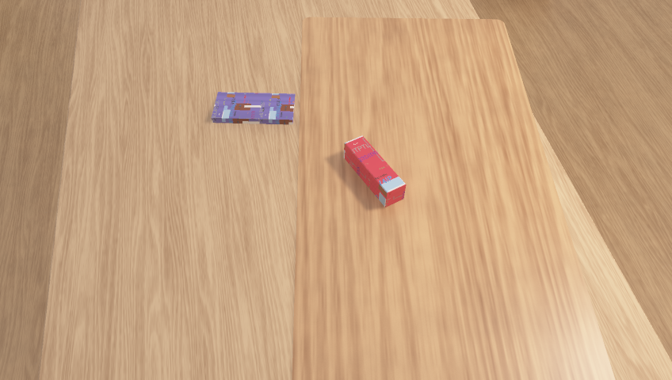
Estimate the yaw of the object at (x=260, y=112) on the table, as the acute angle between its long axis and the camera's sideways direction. About 0 deg.
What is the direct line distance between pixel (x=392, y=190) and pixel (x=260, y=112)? About 20.3 centimeters.
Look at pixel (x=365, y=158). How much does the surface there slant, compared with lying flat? About 1 deg.
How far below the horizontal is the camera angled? About 50 deg.
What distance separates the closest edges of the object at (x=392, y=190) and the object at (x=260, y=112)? About 8.1 centimeters.
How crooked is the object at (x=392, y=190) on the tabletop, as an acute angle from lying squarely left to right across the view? About 59 deg.
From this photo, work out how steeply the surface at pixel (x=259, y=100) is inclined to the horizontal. About 8 deg.
